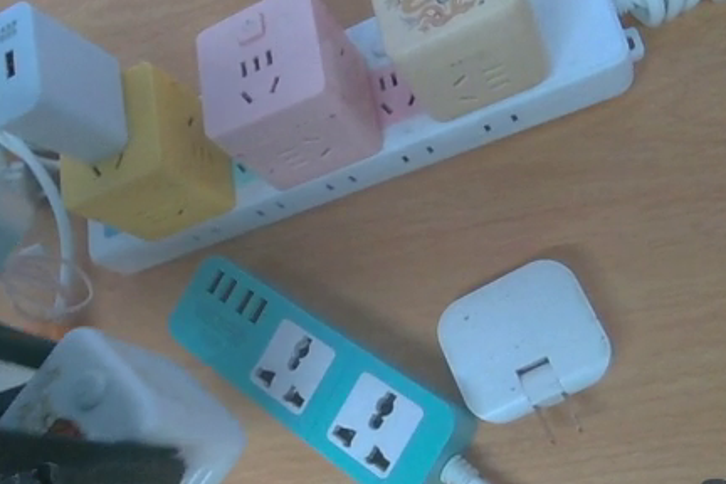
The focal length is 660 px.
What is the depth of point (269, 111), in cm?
27.1
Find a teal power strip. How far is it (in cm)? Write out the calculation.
Location: (390, 432)
Edges: (288, 428), (345, 338)
Size in pixels = √((345 − 288)² + (428 − 338)²) = 107 px
Physical size ≈ 4.8 cm
Distance = focal length × physical size ÷ size in pixels = 660 × 4.8 ÷ 107 = 29.6 cm
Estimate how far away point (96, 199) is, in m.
0.305
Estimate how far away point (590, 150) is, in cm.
30.4
